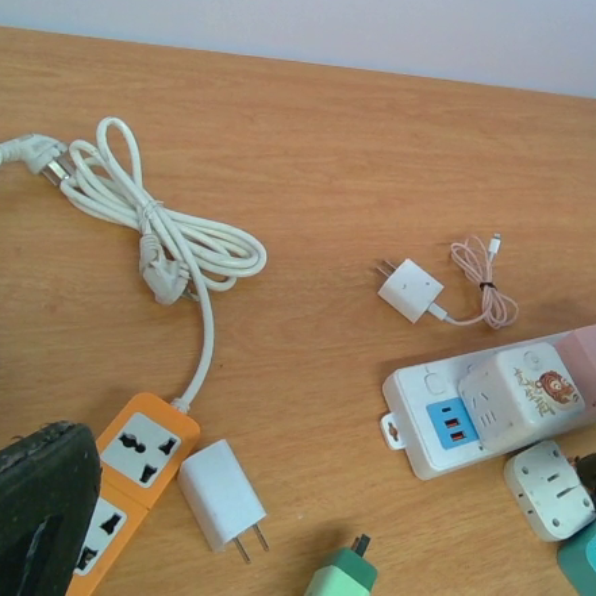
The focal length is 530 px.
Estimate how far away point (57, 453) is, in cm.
8.4
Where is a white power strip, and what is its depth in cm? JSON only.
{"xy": [419, 419], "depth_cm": 38.2}
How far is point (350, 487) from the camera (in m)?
0.367
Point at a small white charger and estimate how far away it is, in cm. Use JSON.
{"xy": [223, 496], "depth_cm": 29.3}
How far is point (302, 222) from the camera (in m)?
0.493
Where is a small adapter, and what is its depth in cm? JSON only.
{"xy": [408, 288], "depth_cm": 45.5}
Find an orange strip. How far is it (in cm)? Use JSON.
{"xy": [135, 468], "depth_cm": 30.3}
